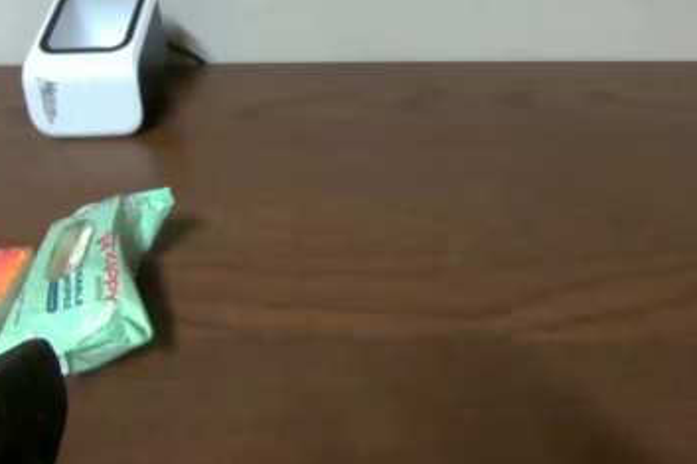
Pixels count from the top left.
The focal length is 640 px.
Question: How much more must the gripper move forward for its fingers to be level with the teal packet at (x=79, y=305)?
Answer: about 16.5 centimeters

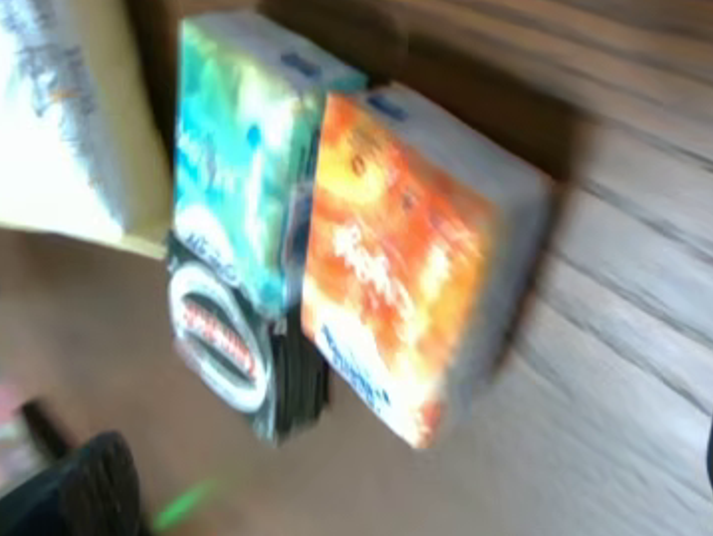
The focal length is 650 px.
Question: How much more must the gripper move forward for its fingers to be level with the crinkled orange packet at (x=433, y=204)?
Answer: about 5.1 centimeters

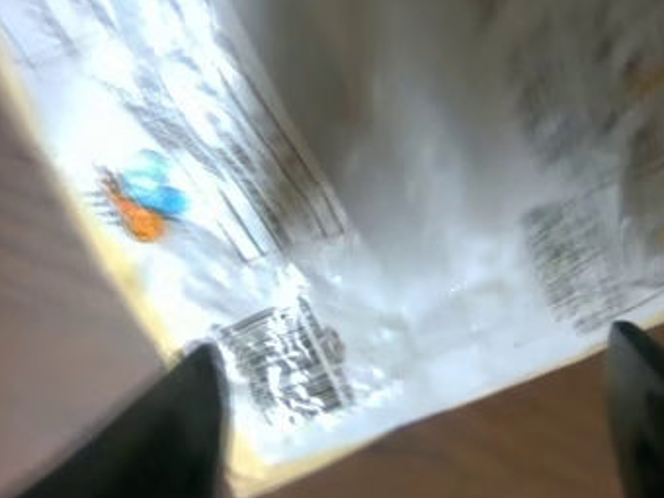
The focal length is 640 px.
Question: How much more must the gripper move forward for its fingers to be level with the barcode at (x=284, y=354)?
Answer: about 6.1 centimeters

